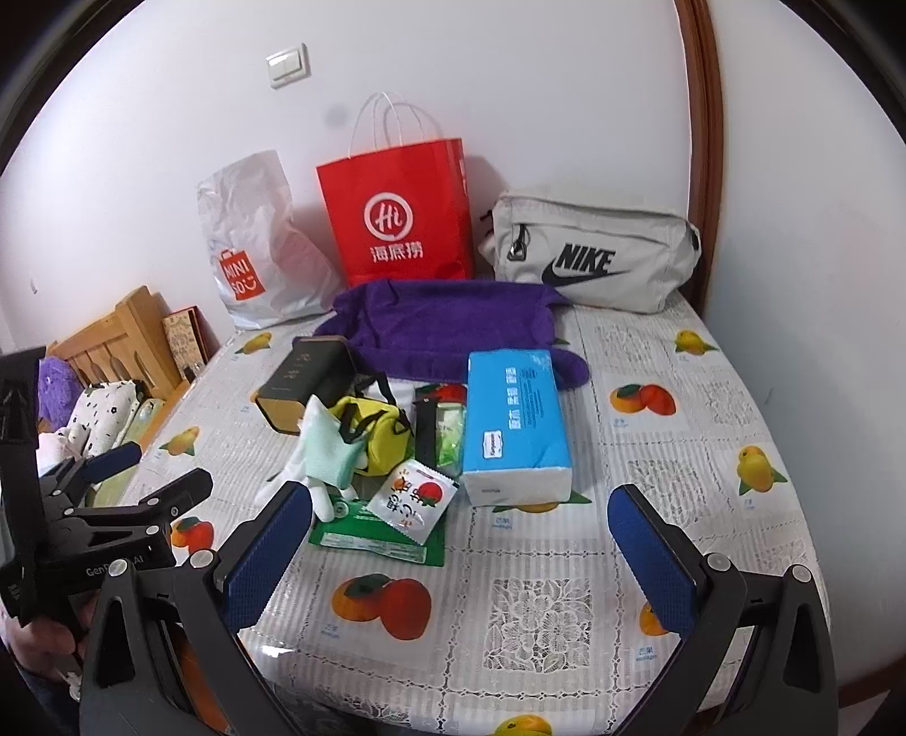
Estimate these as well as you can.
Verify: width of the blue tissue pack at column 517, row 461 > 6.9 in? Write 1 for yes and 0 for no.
0
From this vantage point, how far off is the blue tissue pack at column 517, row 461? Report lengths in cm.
26.4 cm
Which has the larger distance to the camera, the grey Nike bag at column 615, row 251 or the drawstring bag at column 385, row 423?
the grey Nike bag
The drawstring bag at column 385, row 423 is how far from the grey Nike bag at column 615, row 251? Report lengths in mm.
421 mm
